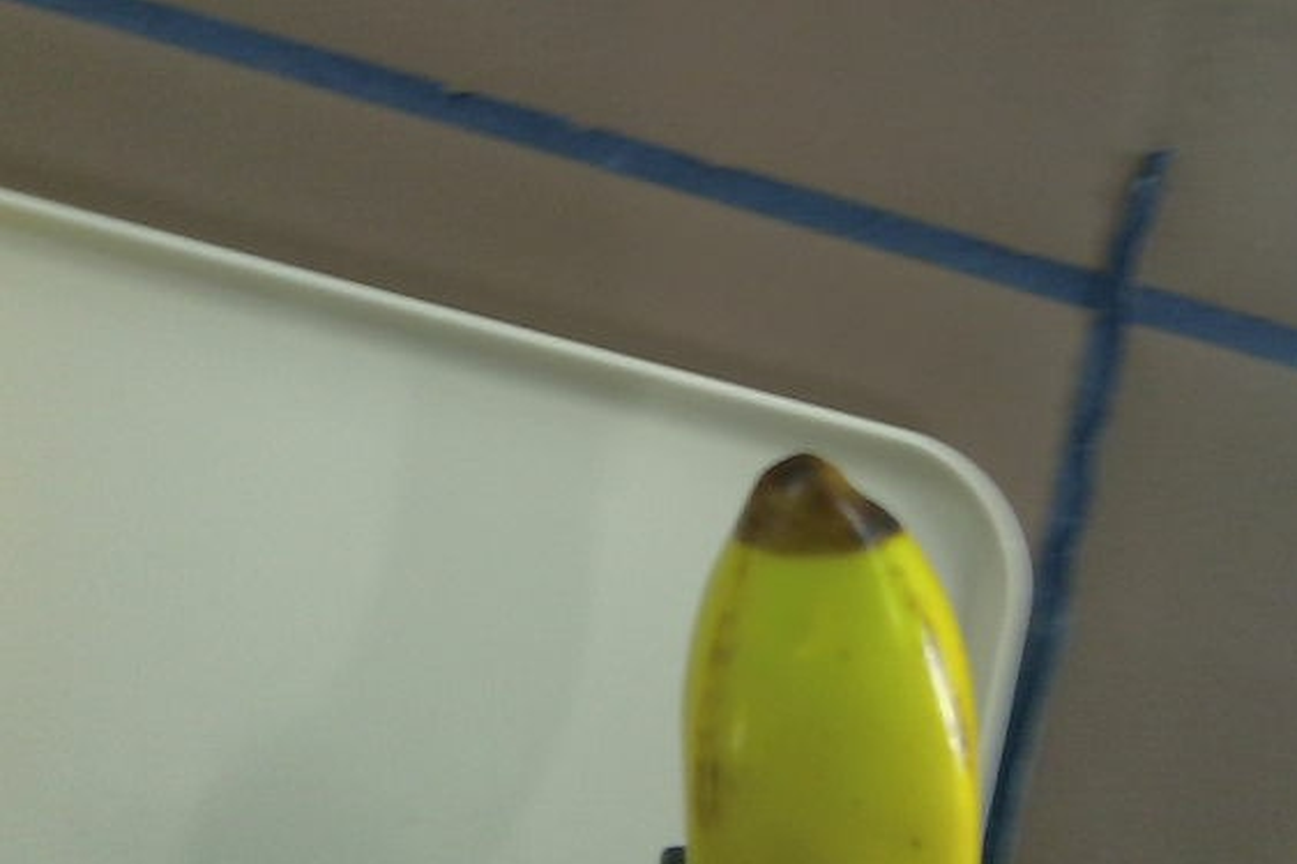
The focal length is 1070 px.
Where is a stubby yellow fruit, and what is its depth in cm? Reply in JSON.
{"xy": [832, 731], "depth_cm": 11.1}
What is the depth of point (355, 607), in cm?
24.9
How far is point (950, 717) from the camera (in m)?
0.116
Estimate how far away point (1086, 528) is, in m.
0.254
